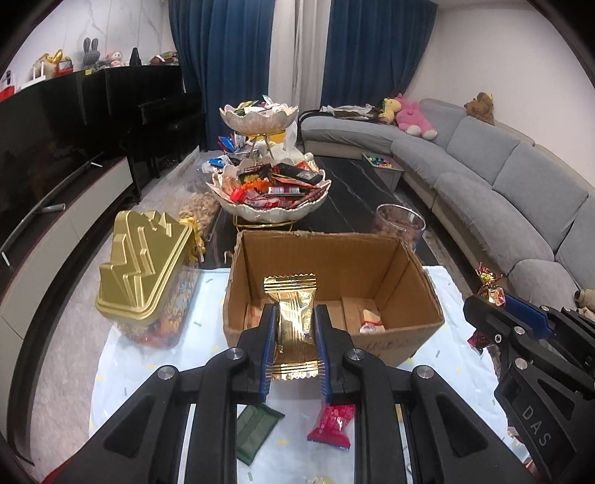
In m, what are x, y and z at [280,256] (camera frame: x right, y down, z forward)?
(-0.020, 0.005, 0.319)

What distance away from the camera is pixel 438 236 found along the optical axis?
49.22 inches

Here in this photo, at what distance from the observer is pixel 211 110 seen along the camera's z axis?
1.993 metres

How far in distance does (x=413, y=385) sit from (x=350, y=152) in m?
1.915

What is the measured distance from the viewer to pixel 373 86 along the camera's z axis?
1.975 meters

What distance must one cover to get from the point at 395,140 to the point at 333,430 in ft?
6.381

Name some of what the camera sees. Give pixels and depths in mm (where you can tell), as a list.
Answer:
- cloth-covered table (156, 357): 289 mm
- cardboard box (409, 328): 196 mm
- grey sofa (494, 178)
- gold packet (293, 317): 116 mm

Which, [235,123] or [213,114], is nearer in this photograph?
[235,123]

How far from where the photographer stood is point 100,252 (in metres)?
1.009

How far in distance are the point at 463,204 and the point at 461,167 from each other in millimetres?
652

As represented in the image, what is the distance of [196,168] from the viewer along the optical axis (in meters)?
0.522

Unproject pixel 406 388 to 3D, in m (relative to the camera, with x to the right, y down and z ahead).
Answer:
(0.038, 0.046, 0.062)

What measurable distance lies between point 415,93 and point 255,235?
2982 millimetres

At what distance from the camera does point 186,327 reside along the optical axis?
1.112ft

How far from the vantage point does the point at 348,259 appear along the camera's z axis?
1.069 feet

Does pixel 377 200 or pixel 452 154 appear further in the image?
pixel 452 154

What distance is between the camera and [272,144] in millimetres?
810

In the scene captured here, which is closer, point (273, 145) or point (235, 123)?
point (235, 123)
